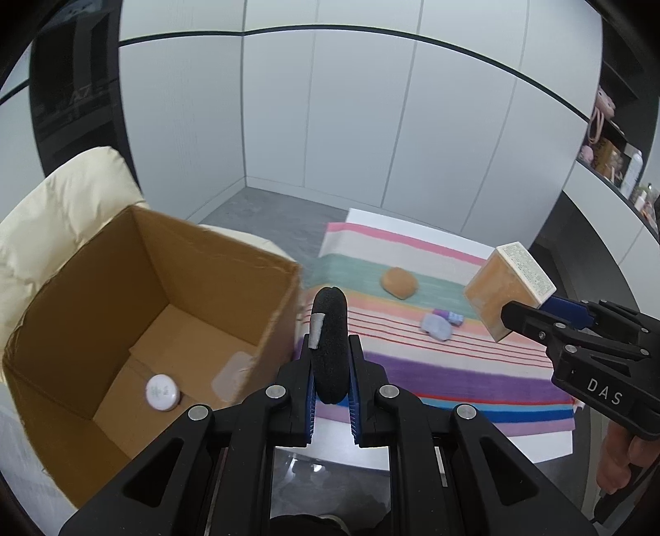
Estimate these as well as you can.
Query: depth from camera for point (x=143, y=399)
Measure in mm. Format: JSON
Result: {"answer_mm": 282}
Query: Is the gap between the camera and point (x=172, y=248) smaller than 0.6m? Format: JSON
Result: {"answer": true}
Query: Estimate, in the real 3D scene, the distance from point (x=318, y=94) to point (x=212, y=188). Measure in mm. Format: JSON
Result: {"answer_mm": 767}
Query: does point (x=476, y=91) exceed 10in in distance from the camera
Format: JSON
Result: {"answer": true}
